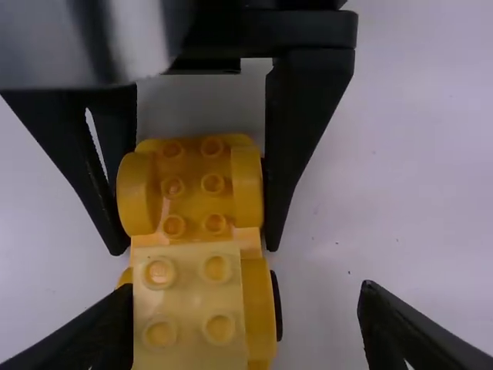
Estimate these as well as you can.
The in-plane displacement between the gripper axis and the rounded yellow block at <139, 200> amounts to 3.8 cm to the left and 2.4 cm up.
The along-axis distance from the fingertips to the rounded yellow block at <139, 200> works out to 2.2 cm.
Looking through the camera, the yellow plastic block at <189, 314> is about 8.7 cm away.
The side of the gripper that the yellow plastic block at <189, 314> is on is the left.
